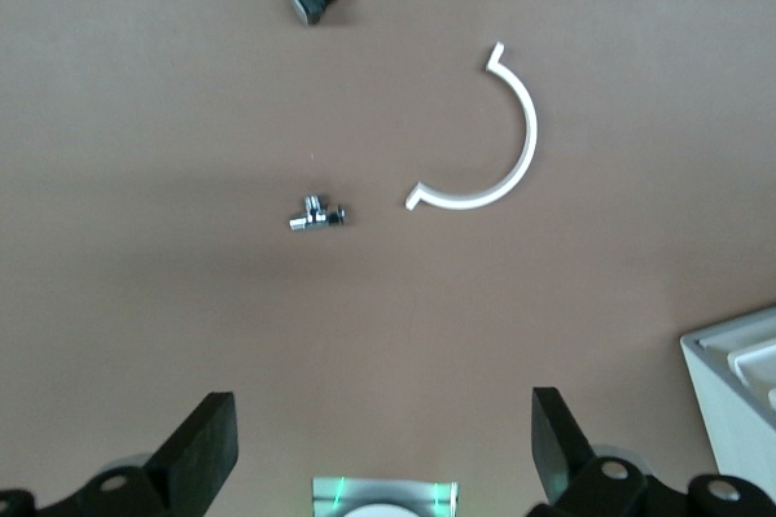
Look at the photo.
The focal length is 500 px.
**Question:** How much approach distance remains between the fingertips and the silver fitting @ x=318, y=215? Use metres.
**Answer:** Approx. 0.397 m

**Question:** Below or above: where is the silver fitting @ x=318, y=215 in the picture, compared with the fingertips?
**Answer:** Above

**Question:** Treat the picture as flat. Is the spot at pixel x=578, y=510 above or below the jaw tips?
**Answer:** Below

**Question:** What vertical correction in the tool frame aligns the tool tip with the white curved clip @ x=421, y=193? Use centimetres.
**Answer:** Up by 4.8 cm

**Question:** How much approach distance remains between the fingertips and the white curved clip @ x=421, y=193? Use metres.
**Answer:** Approx. 0.390 m

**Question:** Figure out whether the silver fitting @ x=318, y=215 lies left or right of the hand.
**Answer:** Left

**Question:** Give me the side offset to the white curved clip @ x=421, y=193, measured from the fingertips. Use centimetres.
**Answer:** Right by 1.3 cm

